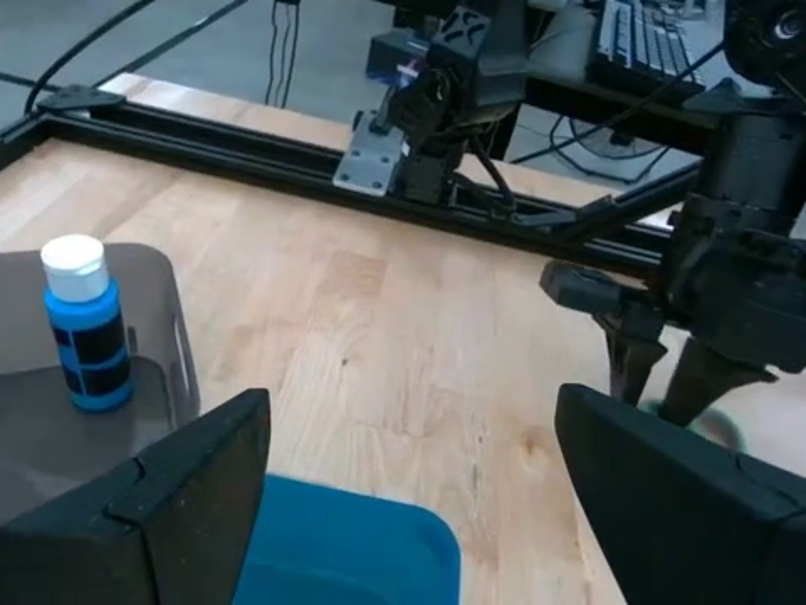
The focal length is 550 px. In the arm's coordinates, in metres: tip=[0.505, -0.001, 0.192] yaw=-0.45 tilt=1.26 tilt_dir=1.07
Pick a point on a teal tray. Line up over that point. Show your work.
Teal tray: at (356, 538)
Spot straight below the gripper: below the picture
Gap right in the picture ≈ 0.013 m
Gap up in the picture ≈ 0.053 m
Picture right, in the arm's axes = (cos(yaw), sin(yaw)) = (cos(-0.45), sin(-0.45)) = (0.900, -0.435)
Picture up, in the arm's axes = (-sin(yaw), cos(yaw)) = (0.435, 0.900)
Move = gap right · picture right + gap up · picture up = 0.013 · (0.900, -0.435) + 0.053 · (0.435, 0.900) = (0.035, 0.042) m
Goal = tip + move = (0.505, -0.001) + (0.035, 0.042) = (0.540, 0.041) m
Length of the move = √(0.035² + 0.042²) = 0.055 m
Lined up before moving (within 0.02 m)? 0.055 ≥ 0.02, so no
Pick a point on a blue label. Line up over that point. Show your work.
Blue label: at (88, 328)
Spot straight below the gripper: below the picture
Gap right in the picture ≈ -0.127 m
Gap up in the picture ≈ 0.127 m
Picture right, in the arm's axes = (cos(yaw), sin(yaw)) = (cos(-0.45), sin(-0.45)) = (0.900, -0.435)
Picture up, in the arm's axes = (-sin(yaw), cos(yaw)) = (0.435, 0.900)
Move = gap right · picture right + gap up · picture up = -0.127 · (0.900, -0.435) + 0.127 · (0.435, 0.900) = (-0.059, 0.170) m
Goal = tip + move = (0.505, -0.001) + (-0.059, 0.170) = (0.446, 0.169) m
Length of the move = √((-0.059)² + 0.170²) = 0.180 m
Lined up before moving (within 0.02 m)? 0.180 ≥ 0.02, so no
